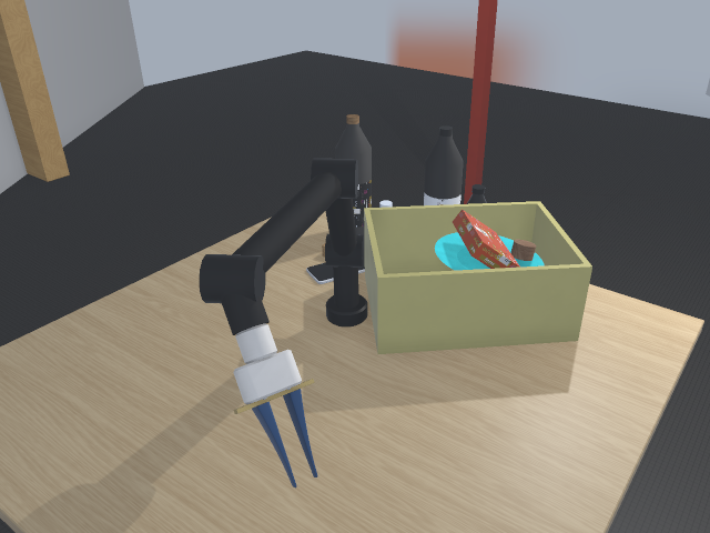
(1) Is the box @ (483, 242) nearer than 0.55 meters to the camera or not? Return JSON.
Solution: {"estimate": false}
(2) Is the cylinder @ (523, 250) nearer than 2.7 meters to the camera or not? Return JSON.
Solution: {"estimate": true}
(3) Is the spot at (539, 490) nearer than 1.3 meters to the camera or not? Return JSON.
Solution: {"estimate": true}
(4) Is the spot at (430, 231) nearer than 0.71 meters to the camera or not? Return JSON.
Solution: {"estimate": false}
